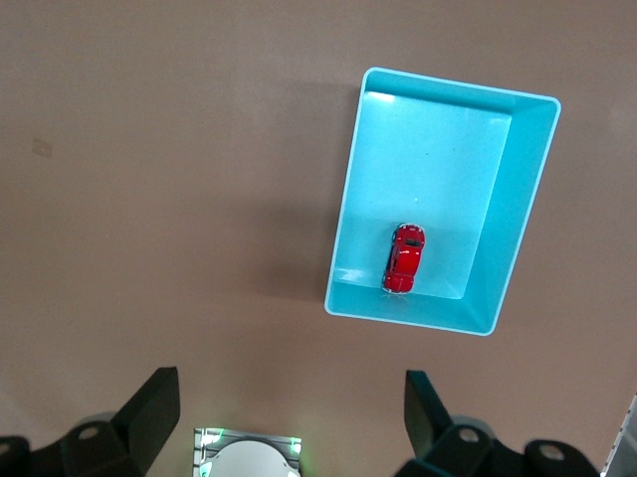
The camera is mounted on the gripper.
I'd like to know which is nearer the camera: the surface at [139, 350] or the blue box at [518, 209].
the blue box at [518, 209]
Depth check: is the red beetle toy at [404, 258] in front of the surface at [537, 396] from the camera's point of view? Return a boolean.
true
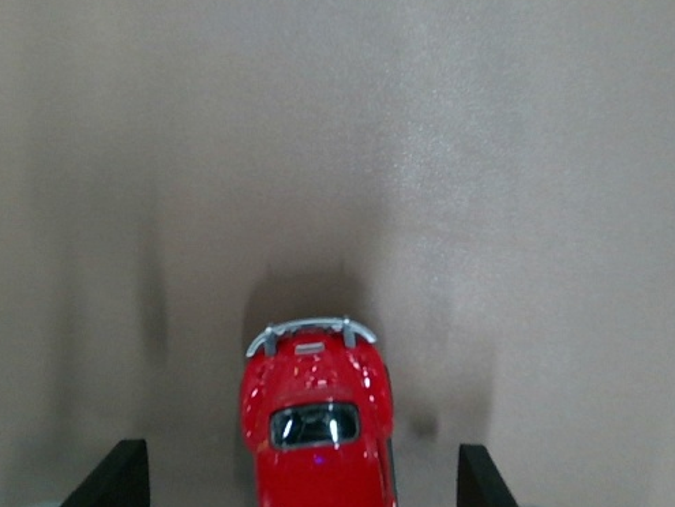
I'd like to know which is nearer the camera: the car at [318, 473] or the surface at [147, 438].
the car at [318, 473]
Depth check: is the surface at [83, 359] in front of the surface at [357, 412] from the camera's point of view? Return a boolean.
false
